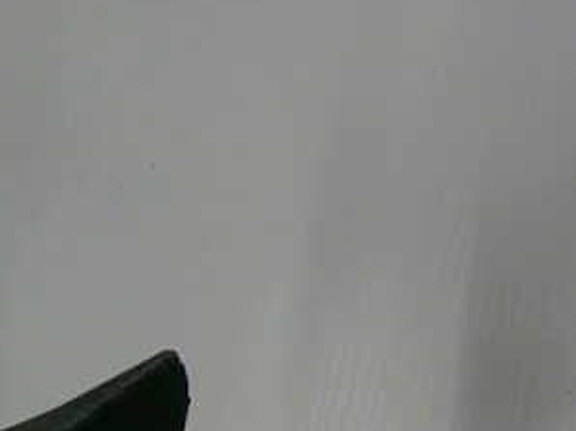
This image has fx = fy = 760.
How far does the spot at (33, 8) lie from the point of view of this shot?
From the lens, the spot at (33, 8) is about 41 cm away.
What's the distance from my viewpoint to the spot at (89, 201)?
Seen from the camera, the spot at (89, 201) lies at a depth of 37 cm.
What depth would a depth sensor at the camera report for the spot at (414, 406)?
The camera is separated from the spot at (414, 406) by 27 cm.
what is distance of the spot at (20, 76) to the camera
Seen from the camera, the spot at (20, 76) lies at a depth of 41 cm.
